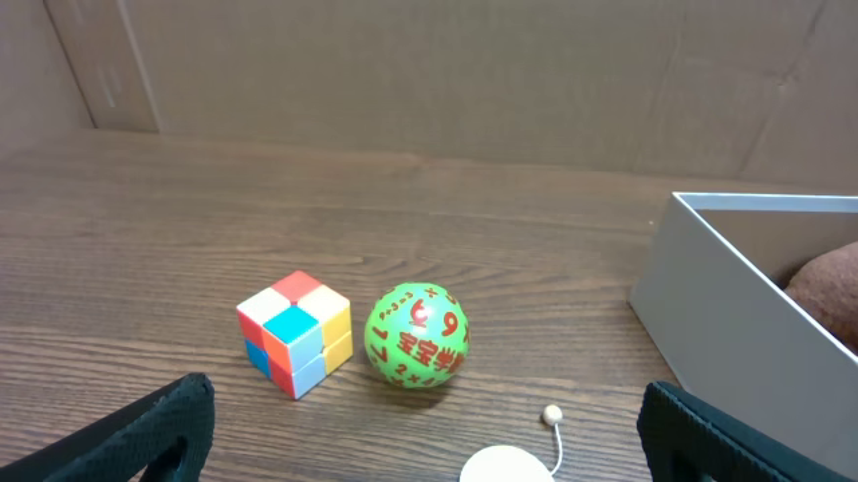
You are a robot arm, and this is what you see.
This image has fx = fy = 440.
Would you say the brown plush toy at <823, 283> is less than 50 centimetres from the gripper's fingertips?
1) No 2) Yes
2)
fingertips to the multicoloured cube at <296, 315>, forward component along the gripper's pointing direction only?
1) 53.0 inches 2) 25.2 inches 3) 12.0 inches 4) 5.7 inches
4)
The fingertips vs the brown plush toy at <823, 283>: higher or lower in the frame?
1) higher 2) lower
2)
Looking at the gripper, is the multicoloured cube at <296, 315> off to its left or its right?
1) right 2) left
2)
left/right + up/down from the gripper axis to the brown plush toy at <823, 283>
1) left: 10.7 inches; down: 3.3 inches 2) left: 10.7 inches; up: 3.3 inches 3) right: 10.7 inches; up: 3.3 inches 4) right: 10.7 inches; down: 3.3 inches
4)
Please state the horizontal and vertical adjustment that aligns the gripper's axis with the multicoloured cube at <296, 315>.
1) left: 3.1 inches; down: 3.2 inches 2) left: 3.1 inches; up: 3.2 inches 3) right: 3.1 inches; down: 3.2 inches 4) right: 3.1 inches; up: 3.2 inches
1)
